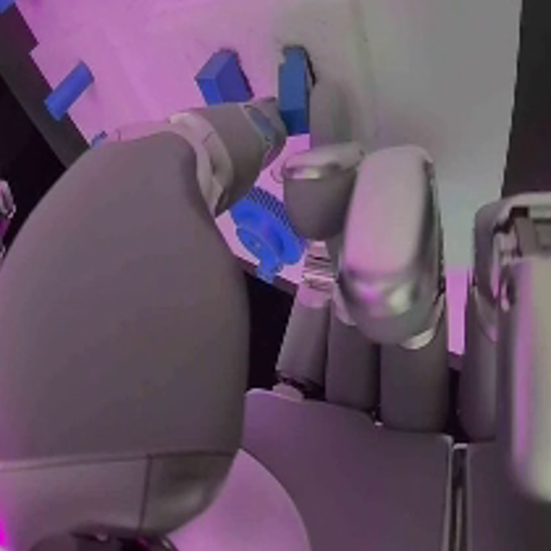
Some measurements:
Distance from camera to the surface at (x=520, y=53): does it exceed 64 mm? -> yes
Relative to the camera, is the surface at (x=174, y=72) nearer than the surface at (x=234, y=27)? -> no
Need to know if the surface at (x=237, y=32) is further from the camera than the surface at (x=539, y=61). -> yes
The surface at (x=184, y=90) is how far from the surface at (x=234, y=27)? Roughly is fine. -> about 63 mm
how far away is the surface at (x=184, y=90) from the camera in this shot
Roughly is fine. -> about 180 mm
